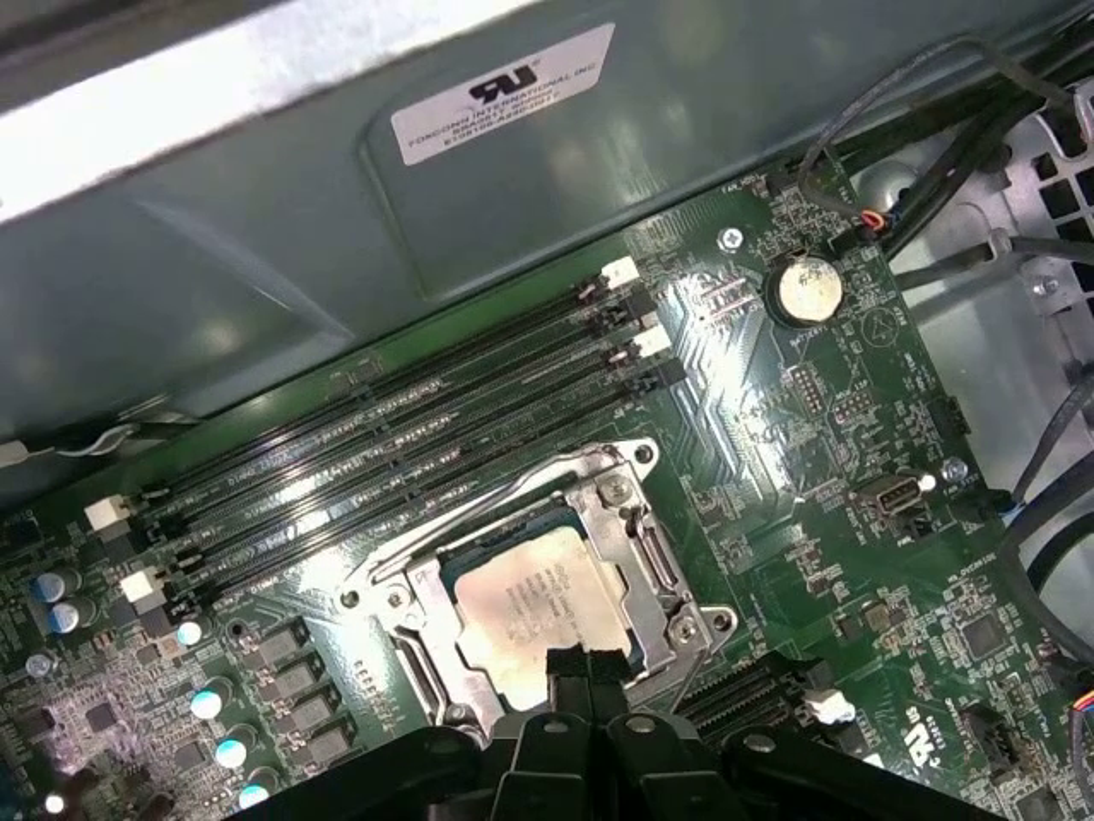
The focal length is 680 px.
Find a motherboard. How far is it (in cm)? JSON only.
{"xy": [677, 448], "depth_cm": 20.5}
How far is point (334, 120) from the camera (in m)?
0.076
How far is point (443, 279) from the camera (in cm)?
17.3
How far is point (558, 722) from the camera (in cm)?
11.3
